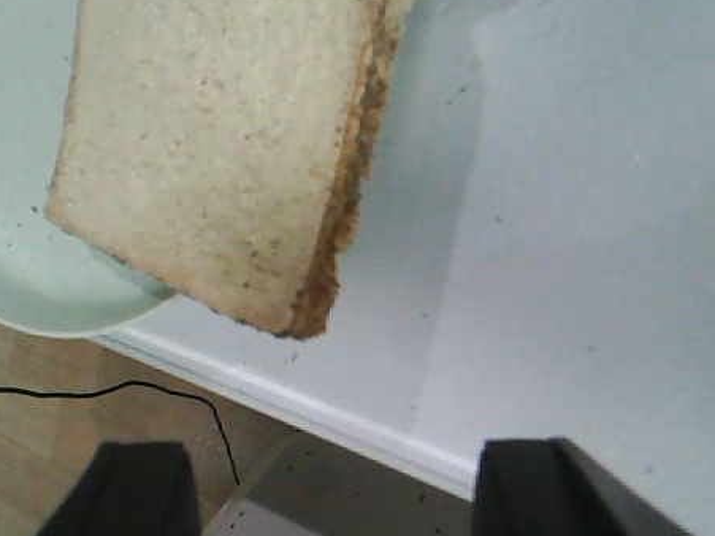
Q: Say the depth of the surface at (482,465).
A: Maybe 4.2 inches.
Q: How far are the surface at (701,73) and the surface at (482,463) from each other?
A: Estimated: 4.2 inches.
Q: how far away is the surface at (409,154) from the camera in this shot
A: The camera is 7.8 inches from the surface at (409,154).
Q: Give me the range from the camera to the surface at (309,89).
A: 6.7 inches, roughly.
Q: The surface at (143,508) vs the surface at (701,73), which is nearer the lens?
A: That would be the surface at (143,508).
Q: Give me the direct distance from the surface at (309,89) to the surface at (409,154).
A: They're about 1.5 inches apart.
Q: Is the camera more than 10 inches away from the surface at (482,463)?
A: Nope
Q: Camera distance of the surface at (314,319)?
A: The surface at (314,319) sits about 7.1 inches away.
